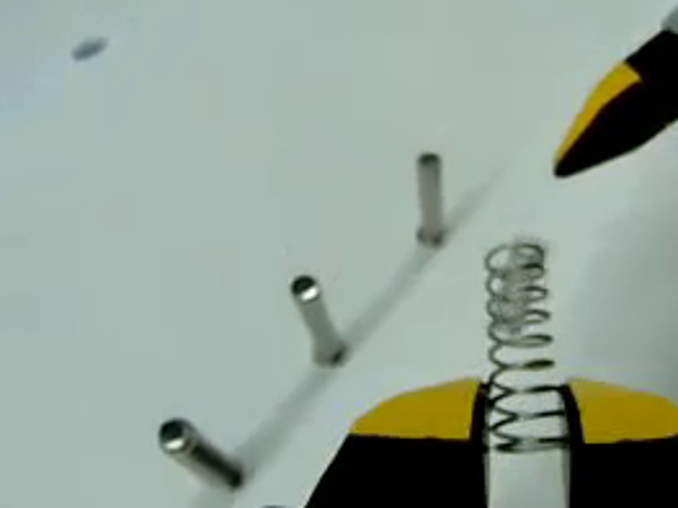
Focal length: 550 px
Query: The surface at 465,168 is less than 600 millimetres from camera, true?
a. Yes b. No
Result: a
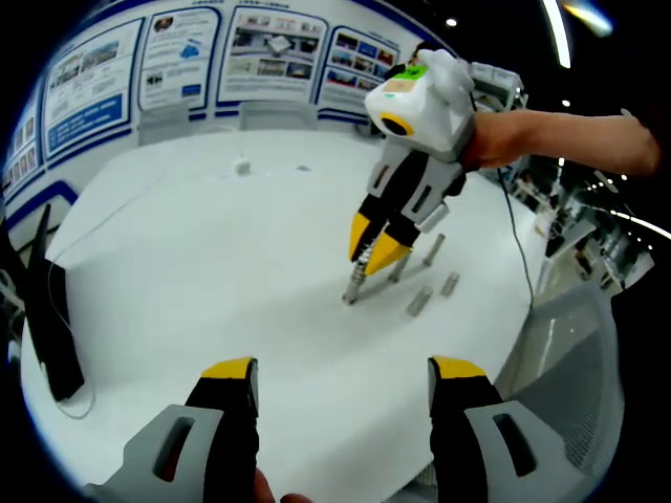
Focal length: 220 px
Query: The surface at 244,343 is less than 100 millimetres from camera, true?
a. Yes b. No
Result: b
